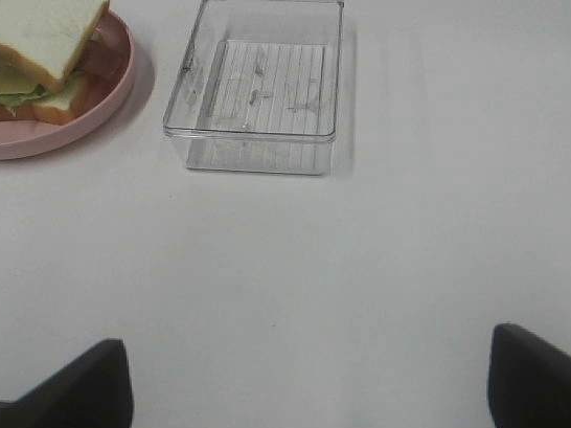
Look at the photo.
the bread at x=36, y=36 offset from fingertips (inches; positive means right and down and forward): [-8, -3, +14]
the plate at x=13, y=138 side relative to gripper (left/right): left
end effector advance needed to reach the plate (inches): 14
